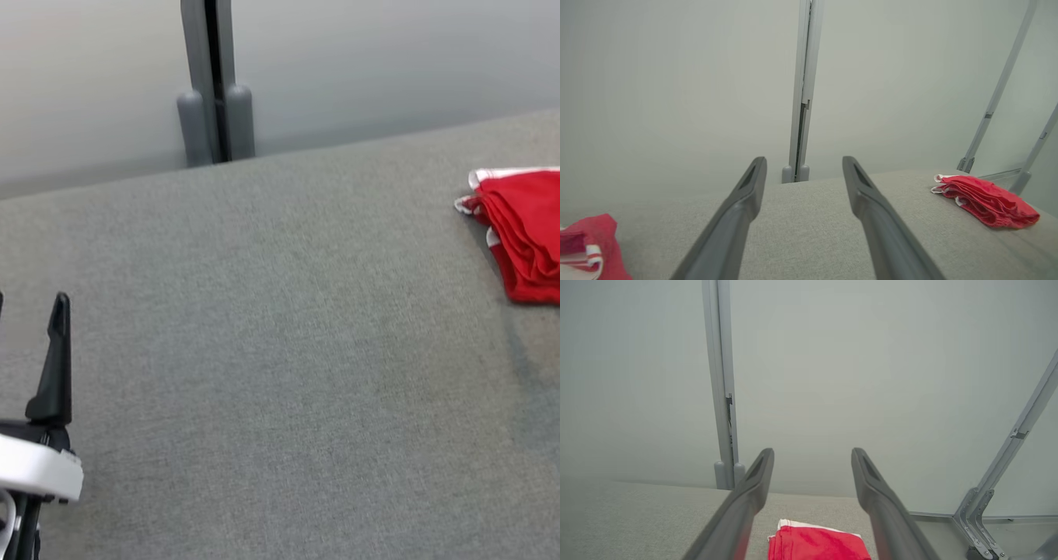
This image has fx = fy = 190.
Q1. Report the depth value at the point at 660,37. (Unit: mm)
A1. 466 mm

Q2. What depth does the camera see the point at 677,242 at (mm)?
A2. 259 mm

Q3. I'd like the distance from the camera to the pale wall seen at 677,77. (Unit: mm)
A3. 516 mm

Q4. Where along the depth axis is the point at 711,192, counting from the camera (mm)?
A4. 686 mm

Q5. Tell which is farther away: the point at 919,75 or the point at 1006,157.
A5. The point at 1006,157

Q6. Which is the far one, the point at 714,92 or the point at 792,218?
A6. The point at 714,92

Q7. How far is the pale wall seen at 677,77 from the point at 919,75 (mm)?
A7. 850 mm

